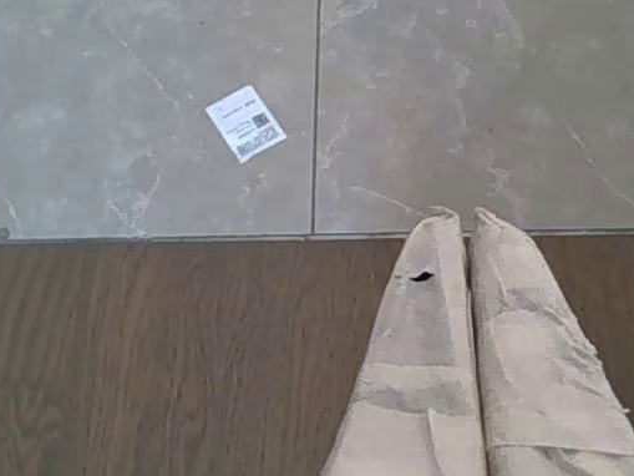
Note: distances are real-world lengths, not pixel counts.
point-to-point distance pixel <420, 5>–pixel <135, 369>	46.1 centimetres
viewer distance to pixel <135, 369>	71.5 centimetres
pixel <300, 188> depth	77.1 centimetres
